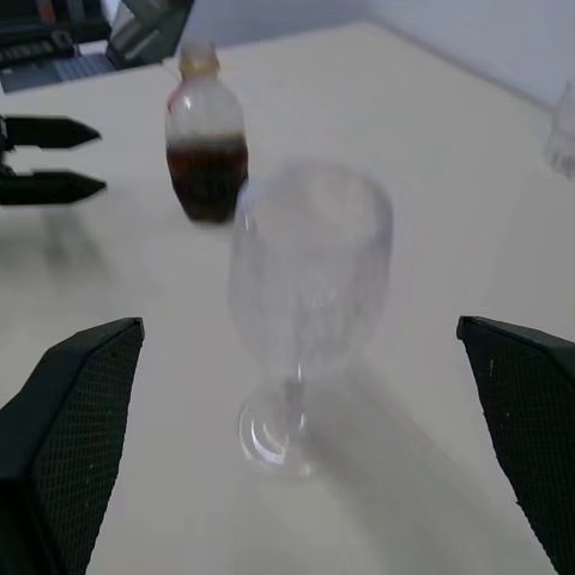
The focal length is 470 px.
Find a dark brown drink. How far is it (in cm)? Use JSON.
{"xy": [207, 170], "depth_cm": 39.0}
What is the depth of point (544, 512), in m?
0.073
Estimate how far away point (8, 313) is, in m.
0.370
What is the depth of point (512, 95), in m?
0.661
